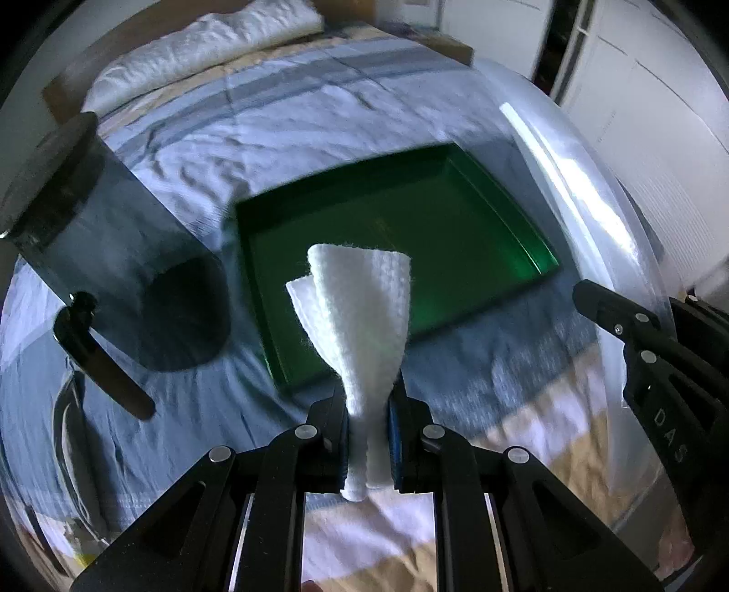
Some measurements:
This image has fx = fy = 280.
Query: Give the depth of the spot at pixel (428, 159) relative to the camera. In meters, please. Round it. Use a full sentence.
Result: In this image, the depth of the spot at pixel (428, 159) is roughly 0.33 meters.
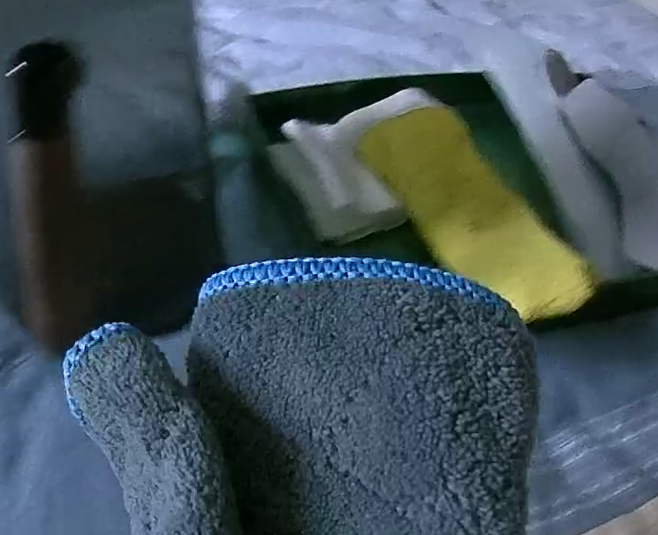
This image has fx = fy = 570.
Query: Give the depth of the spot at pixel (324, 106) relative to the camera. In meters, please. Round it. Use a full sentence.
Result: In this image, the depth of the spot at pixel (324, 106) is roughly 0.41 meters.
